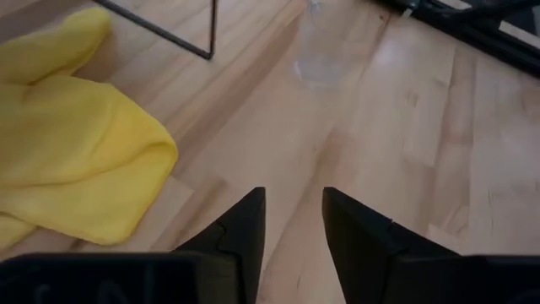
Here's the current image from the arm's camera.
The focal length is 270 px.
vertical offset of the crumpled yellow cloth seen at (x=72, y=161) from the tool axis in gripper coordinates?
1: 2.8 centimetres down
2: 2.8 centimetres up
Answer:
1
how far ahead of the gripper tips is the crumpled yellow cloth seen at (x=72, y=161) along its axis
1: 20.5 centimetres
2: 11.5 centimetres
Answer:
2
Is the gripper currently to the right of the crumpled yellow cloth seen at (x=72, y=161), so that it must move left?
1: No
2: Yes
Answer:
2
